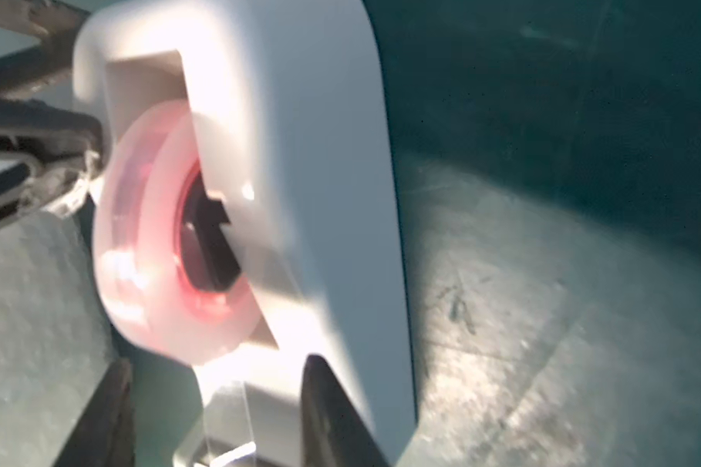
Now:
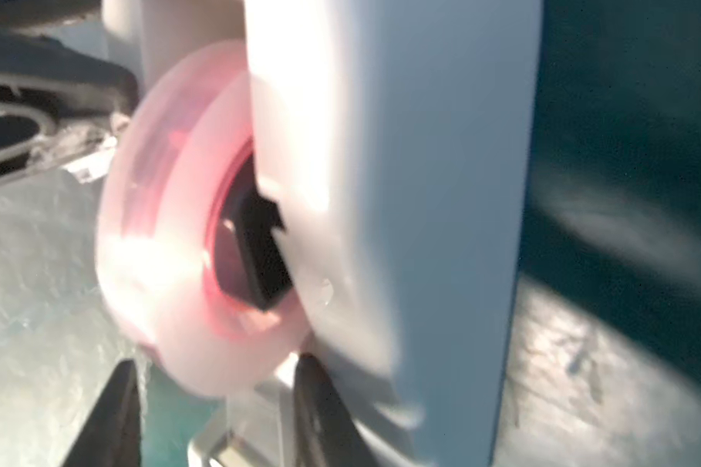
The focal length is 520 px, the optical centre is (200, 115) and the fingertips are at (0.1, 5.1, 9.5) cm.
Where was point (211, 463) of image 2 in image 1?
out of view
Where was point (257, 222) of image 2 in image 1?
[209, 222]
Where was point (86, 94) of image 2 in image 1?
[66, 138]
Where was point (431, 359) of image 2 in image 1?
[354, 318]
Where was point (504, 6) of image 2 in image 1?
[350, 55]
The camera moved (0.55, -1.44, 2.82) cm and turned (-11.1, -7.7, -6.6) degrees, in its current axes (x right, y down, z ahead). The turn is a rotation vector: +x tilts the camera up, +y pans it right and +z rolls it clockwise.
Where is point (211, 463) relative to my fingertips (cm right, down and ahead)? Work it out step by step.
Match in image 1: out of view, so can't triangulate
Depth by eye ≈ 10.9 cm
Right of the camera ≈ 0.2 cm
Down from the camera ≈ 6.8 cm
Offset = (right, down, depth) - fingertips = (0.2, 6.8, 10.9) - (0.1, 5.1, 9.5) = (0.1, 1.7, 1.4) cm
Is that point where the fingertips would close? no
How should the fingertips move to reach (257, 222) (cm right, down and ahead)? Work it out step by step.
Match in image 1: (209, 222)
Lens distortion: small
Corrected for the turn = (209, 222) rotated by (11.1, 7.7, 6.6) degrees = (272, 125)
Parallax in y = 125 - 222 = -97 px
Pixels from centre = 125 - 115 = 10 px
Depth = (focal length · move down - pixels from centre · move ahead) / parallax = (520 · (-1.44) - 10 · 2.82) / (-97) = (-748.8 - 28.2) / (-97) = -777 / (-97) = 8.0 cm
Right of the camera = (x - centre x) · depth / focal length = (257 - 200) · 8.0 / 520 = 0.9 cm
Down from the camera = (y - centre y) · depth / focal length = (222 - 115) · 8.0 / 520 = 1.6 cm
Offset = (right, down, depth) - fingertips = (0.9, 1.6, 8.0) - (0.1, 5.1, 9.5) = (0.8, -3.5, -1.5) cm
Is that point where the fingertips would close? no
